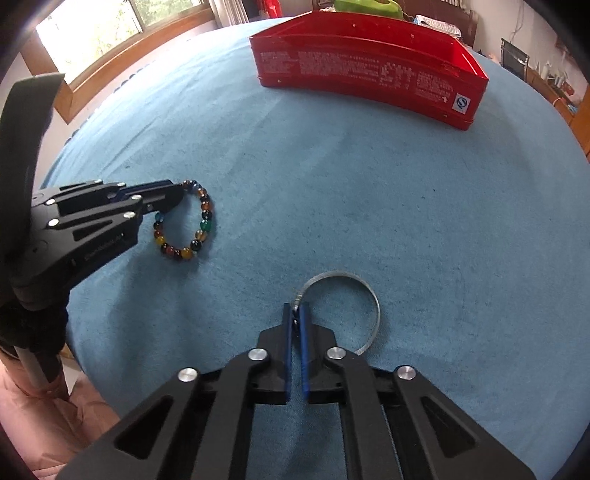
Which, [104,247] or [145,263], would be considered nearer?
[104,247]

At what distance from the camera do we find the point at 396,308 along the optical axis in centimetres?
11.6

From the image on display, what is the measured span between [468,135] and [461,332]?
0.624 feet

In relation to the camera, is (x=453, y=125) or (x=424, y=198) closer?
(x=424, y=198)

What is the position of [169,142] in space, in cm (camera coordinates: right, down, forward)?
(-13.8, -11.9, 19.9)

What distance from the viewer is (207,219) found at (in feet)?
0.492

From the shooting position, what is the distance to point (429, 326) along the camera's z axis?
0.358 feet

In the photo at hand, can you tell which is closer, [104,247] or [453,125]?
[104,247]

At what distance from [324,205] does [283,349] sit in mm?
94

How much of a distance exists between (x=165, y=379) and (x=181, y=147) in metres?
0.206

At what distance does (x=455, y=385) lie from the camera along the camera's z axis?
0.092m

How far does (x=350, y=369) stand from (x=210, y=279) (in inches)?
4.01

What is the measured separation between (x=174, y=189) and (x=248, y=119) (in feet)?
0.329

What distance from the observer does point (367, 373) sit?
0.066 m

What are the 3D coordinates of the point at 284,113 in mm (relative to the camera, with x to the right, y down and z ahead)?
(-10, -132, 187)

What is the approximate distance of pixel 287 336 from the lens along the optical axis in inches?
3.61

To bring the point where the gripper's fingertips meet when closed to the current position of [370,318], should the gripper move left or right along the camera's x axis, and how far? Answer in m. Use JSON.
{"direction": "right", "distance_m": 0.041}

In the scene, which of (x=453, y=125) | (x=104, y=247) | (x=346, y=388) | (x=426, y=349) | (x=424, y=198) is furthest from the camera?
(x=453, y=125)

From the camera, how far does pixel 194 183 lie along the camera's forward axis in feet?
0.539

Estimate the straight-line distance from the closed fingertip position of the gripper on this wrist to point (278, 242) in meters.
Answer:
0.045

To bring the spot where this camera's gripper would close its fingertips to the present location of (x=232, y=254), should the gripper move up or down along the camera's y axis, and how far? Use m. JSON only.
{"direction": "up", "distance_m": 0.035}

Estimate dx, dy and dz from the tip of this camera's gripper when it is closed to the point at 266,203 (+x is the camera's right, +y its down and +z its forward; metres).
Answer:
(-0.021, -0.069, 0.022)

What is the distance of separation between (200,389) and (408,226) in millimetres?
140

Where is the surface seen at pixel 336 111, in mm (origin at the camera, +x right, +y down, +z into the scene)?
(39, -131, 181)

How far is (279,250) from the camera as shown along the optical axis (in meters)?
0.137

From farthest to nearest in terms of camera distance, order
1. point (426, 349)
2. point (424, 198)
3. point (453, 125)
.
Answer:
point (453, 125) → point (424, 198) → point (426, 349)

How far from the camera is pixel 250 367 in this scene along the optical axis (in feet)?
0.234
